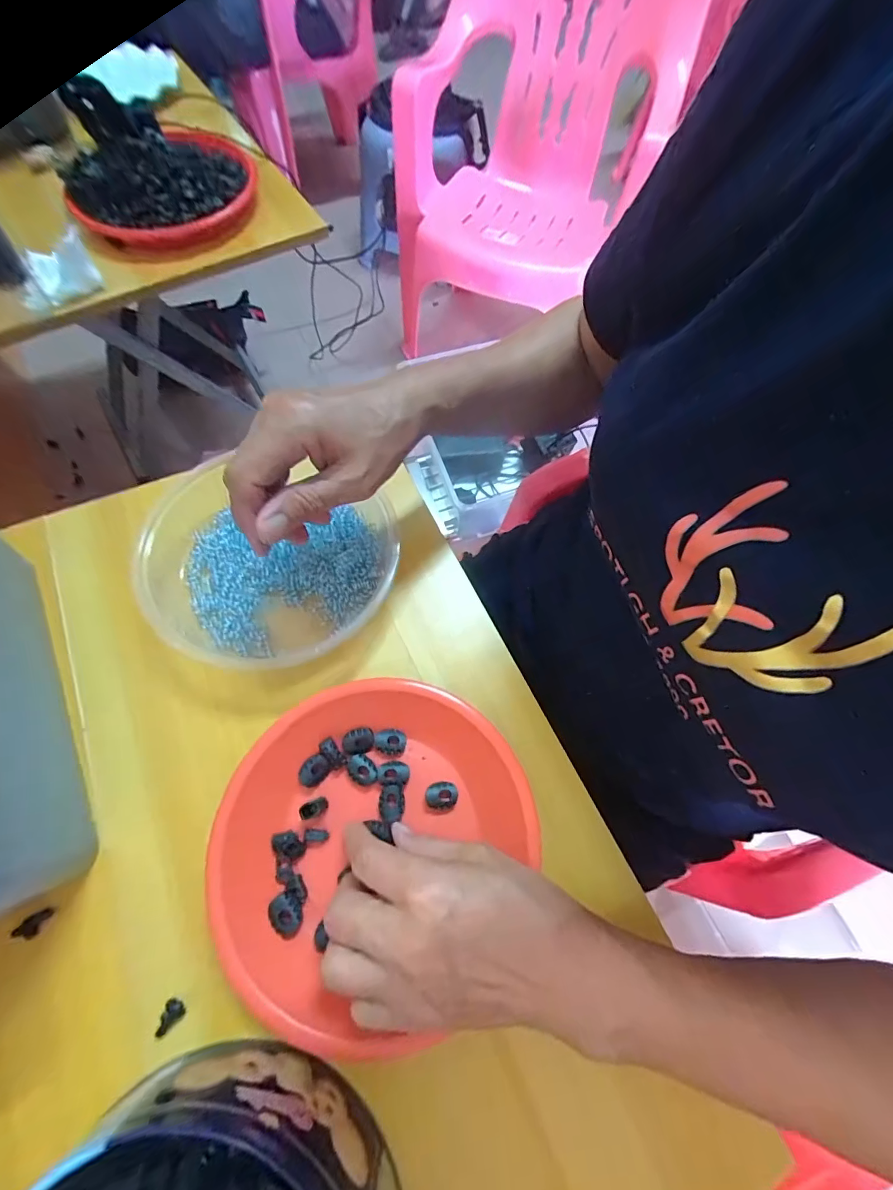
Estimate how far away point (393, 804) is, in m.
0.295
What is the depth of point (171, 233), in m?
0.570
